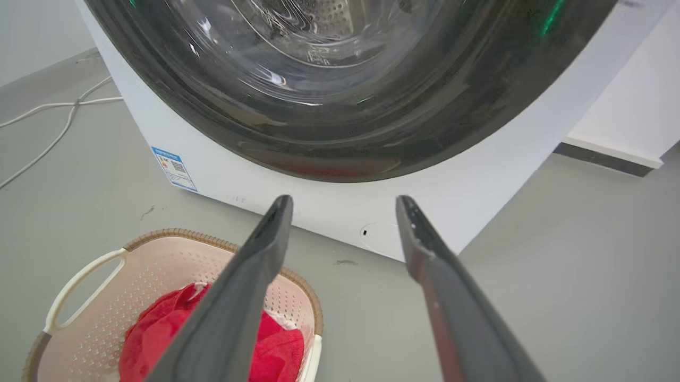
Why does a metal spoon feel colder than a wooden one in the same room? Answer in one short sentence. Metal conducts heat away from your hand faster than wood does.
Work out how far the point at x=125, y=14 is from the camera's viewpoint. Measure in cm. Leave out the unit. 29.1
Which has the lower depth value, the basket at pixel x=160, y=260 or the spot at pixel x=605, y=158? basket
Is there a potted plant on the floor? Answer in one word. No
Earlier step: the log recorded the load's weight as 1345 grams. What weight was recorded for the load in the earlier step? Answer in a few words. 1345 grams
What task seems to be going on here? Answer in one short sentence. The robot or gripper seems to be doing laundry.
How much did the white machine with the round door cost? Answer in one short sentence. The photo doesn't show what the machine cost, so I can't tell.
